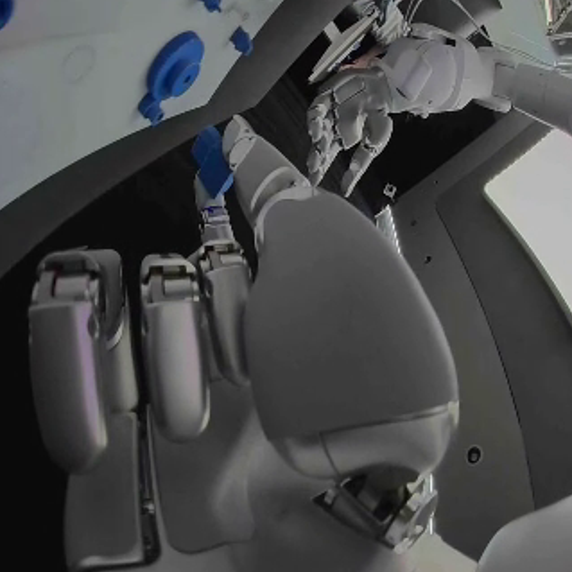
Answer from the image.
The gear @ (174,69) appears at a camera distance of 15 centimeters.
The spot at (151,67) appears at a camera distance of 14 centimeters.
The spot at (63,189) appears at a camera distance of 17 centimeters.
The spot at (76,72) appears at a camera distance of 8 centimeters.
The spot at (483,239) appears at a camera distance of 171 centimeters.
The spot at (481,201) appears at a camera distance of 188 centimeters.
